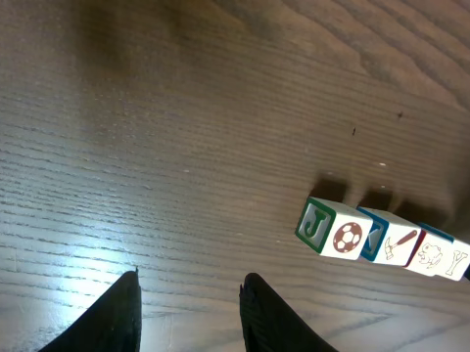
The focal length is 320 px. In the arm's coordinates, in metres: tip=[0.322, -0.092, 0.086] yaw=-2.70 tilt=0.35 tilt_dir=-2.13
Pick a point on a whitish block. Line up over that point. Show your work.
Whitish block: pixel (333, 226)
Going straight down, the gripper lands at: (140, 192)
Offset right in the picture ~ 0.111 m
Offset up in the picture ~ -0.022 m
Picture right, in the arm's axes = (cos(yaw), sin(yaw)) = (cos(-2.70), sin(-2.70)) = (-0.904, -0.427)
Picture up, in the arm's axes = (-sin(yaw), cos(yaw)) = (0.427, -0.904)
Move = offset right * picture right + offset up * picture up = 0.111 * (-0.904, -0.427) + (-0.022) * (0.427, -0.904) = (-0.110, -0.028) m
Target = tip + move = (0.322, -0.092) + (-0.110, -0.028) = (0.212, -0.120) m
Distance to move = sqrt((-0.110)**2 + (-0.028)**2) = 0.114 m
Lined up before moving (within 0.02 m)? 0.114 >= 0.02, so no
